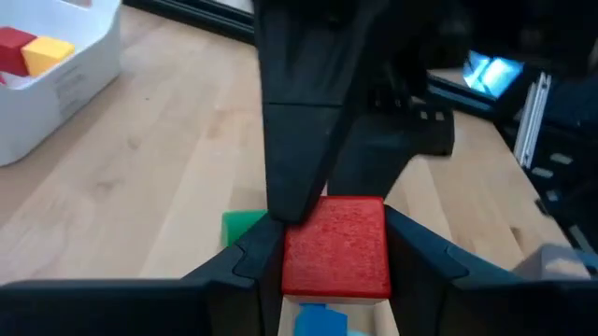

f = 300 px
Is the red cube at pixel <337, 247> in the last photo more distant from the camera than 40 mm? yes
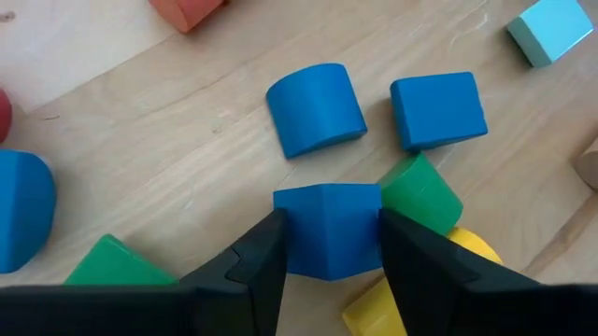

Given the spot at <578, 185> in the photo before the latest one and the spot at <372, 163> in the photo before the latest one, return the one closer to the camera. the spot at <372, 163> in the photo before the latest one
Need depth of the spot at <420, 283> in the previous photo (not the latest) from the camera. 69 mm
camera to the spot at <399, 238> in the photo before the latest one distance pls 80 mm
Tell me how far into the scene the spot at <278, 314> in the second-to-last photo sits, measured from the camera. 89 mm
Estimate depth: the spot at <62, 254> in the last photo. 102 mm
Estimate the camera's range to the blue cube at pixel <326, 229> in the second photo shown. 92 mm
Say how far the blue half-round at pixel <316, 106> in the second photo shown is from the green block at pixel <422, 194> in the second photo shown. 53 mm
